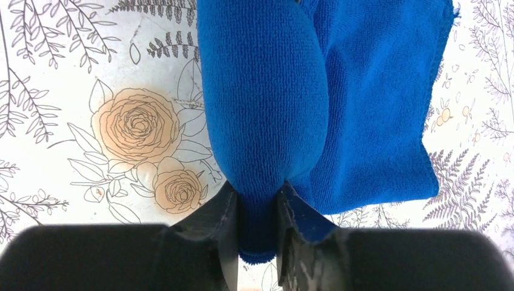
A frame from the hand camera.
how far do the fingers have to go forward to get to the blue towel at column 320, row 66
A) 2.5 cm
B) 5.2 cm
A) 2.5 cm
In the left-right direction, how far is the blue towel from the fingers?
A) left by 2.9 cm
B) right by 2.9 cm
B) right by 2.9 cm
